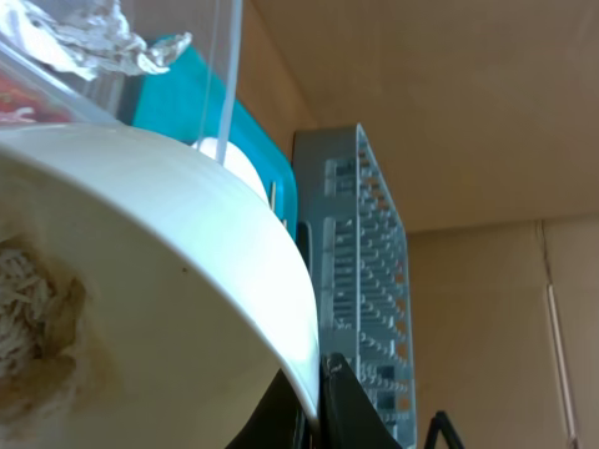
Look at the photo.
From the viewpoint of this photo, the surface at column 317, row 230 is 57.3 centimeters away.
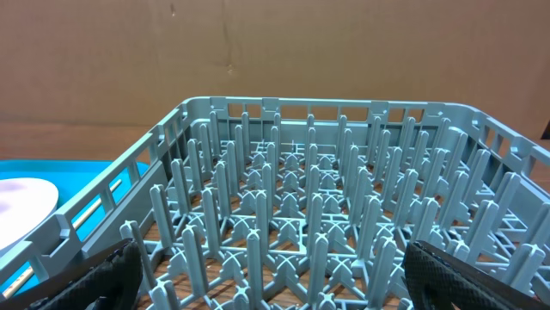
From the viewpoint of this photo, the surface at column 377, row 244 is 29.4 centimeters away.
